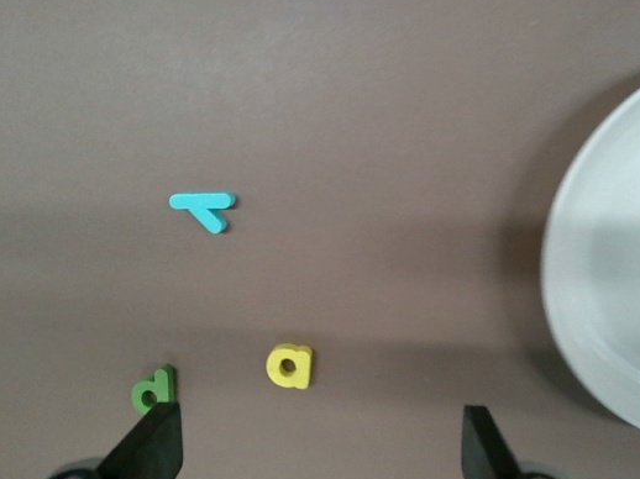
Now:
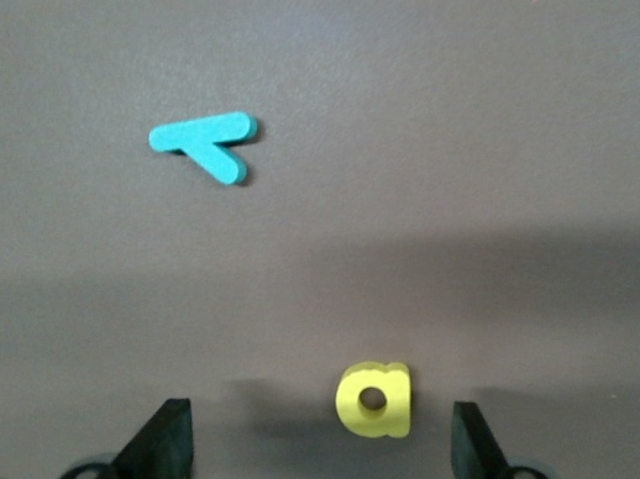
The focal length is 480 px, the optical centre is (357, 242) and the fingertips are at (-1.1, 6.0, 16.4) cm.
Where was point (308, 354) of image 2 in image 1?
[253, 335]
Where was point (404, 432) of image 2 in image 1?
[305, 386]
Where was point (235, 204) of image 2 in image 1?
[217, 244]
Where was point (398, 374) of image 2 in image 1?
[304, 353]
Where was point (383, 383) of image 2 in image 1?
[295, 358]
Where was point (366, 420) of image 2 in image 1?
[283, 377]
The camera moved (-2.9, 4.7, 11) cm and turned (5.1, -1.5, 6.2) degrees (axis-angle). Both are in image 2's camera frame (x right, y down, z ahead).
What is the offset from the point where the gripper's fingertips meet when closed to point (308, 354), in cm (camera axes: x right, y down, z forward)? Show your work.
In image 1: (253, 335)
Lens distortion: small
Without the rotation = (253, 335) rotated by (-5.1, 1.5, -6.2) degrees = (277, 390)
Shift in y = 390 - 354 = 36 px
Pixels from centre = 390 - 242 = 148 px
Depth = (focal length × move down - pixels from centre × move ahead) / shift = (480 × 4.7 - 148 × 11) / 36 = (2256 - 1628) / 36 = 628 / 36 = 17.4 cm
Right of the camera = (x - centre x) × depth / focal length = (308 - 357) × 17.4 / 480 = -1.8 cm
Down from the camera = (y - centre y) × depth / focal length = (354 - 242) × 17.4 / 480 = 4.1 cm
Offset = (right, down, depth) - fingertips = (-1.8, 4.1, 17.4) - (-1.1, 6.0, 16.4) = (-0.7, -1.9, 1.0) cm
Would the fingertips close on that exact spot? maybe
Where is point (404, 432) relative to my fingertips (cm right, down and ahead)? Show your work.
In image 1: (305, 386)
Lens distortion: small
Without the rotation = (305, 386) rotated by (-5.1, 1.5, -6.2) degrees = (335, 438)
Shift in x = 335 - 404 = -69 px
Pixels from centre = 335 - 357 = -22 px
Depth = (focal length × move right - pixels from centre × move ahead) / shift = (480 × (-2.9) - (-22) × 11) / (-69) = (-1392 - (-242)) / (-69) = -1150 / (-69) = 16.7 cm
Right of the camera = (x - centre x) × depth / focal length = (404 - 357) × 16.7 / 480 = 1.6 cm
Down from the camera = (y - centre y) × depth / focal length = (432 - 242) × 16.7 / 480 = 6.6 cm
Offset = (right, down, depth) - fingertips = (1.6, 6.6, 16.7) - (-1.1, 6.0, 16.4) = (2.7, 0.6, 0.3) cm
Would the fingertips close on that exact spot? maybe
